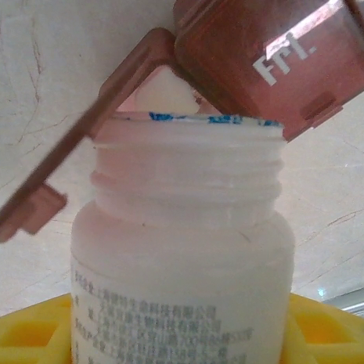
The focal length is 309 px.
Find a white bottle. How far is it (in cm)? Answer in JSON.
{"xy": [180, 255], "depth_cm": 4.9}
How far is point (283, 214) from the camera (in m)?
0.136
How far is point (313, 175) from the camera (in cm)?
11.8
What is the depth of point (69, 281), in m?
0.163
